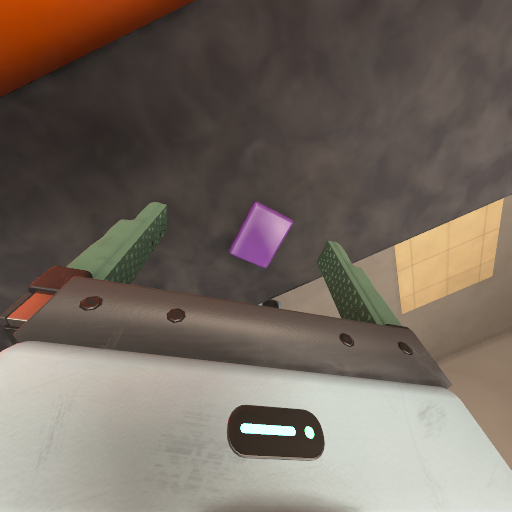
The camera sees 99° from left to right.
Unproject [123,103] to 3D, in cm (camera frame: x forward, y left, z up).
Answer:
(17.0, 10.4, 12.0)

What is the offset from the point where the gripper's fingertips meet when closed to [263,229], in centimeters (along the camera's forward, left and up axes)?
(7.0, -1.3, 1.3)

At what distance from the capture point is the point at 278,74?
177mm

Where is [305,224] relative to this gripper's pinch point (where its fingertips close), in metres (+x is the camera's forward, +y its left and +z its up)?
(0.086, -0.059, 0.020)

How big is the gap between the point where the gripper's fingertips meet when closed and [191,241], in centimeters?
9.7

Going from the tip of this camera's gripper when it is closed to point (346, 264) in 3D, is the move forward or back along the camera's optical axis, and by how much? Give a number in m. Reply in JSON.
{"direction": "back", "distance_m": 0.020}

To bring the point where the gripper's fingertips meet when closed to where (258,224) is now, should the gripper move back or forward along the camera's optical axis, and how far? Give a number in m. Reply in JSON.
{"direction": "forward", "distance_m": 0.067}

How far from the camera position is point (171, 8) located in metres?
0.145

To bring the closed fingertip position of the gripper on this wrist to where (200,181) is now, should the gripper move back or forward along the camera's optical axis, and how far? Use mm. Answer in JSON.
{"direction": "forward", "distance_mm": 51}

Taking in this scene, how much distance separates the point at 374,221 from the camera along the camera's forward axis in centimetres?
24.9

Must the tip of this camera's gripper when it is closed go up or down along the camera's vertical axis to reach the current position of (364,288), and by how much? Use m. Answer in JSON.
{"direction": "down", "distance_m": 0.032}

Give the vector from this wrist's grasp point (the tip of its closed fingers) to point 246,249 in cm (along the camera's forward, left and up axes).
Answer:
(7.7, 0.5, -0.7)

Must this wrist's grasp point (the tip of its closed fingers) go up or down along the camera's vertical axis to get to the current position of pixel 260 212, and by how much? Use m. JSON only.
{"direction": "up", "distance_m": 0.029}

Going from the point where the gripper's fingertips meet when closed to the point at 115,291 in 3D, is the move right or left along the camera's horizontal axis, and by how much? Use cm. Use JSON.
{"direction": "left", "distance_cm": 3.3}

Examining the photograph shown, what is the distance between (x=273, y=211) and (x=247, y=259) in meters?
0.058

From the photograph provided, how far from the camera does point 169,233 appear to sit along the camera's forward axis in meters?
0.219

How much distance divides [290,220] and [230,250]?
0.230 feet

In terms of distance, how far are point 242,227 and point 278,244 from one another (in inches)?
1.71

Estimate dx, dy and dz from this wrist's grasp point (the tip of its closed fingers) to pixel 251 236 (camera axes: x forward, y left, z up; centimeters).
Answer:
(7.1, 0.0, 0.6)

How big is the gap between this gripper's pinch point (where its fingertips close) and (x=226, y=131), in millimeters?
104
